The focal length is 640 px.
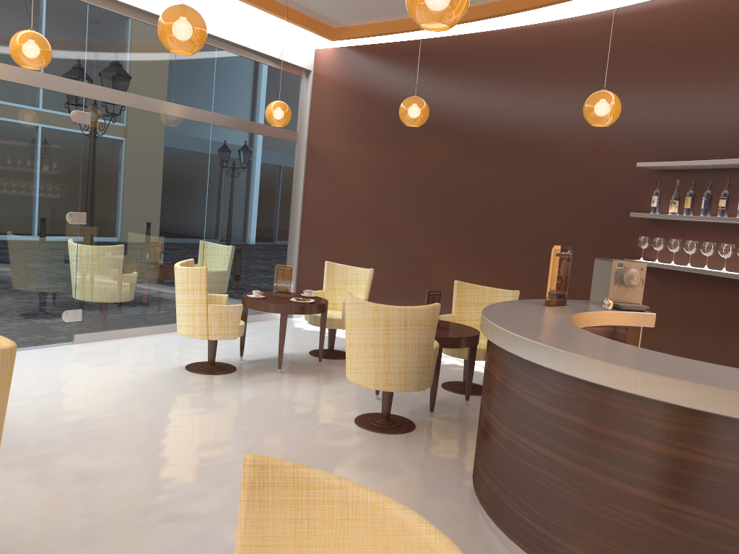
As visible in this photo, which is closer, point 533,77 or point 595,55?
point 595,55

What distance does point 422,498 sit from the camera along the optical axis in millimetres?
3720

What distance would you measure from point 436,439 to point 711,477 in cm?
249

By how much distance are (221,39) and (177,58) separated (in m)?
0.67

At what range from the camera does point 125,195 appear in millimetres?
6864

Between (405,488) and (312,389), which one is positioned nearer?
(405,488)

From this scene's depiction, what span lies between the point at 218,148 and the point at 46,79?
7.16 feet

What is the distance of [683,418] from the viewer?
247 cm

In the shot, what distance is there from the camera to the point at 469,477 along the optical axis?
13.4 ft

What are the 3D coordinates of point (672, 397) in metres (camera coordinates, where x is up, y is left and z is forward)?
(-0.46, -1.16, 2.44)

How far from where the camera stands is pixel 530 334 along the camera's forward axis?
3144 mm

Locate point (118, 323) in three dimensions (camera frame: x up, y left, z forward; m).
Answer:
(-0.51, 2.74, 7.00)

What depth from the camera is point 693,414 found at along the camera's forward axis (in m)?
2.45

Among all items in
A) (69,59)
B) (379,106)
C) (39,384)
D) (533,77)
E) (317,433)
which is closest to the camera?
(317,433)

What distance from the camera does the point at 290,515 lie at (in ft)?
5.01

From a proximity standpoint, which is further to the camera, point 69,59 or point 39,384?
point 69,59

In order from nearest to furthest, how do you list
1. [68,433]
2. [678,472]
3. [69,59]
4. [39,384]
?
1. [678,472]
2. [68,433]
3. [39,384]
4. [69,59]

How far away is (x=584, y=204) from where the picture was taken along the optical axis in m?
6.47

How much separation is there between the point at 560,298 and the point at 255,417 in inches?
95.0

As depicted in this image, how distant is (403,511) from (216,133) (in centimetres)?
702

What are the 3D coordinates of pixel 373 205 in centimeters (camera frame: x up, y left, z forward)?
(94, -5, 840)

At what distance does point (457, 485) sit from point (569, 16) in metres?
5.21

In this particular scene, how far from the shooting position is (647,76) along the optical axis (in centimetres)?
592
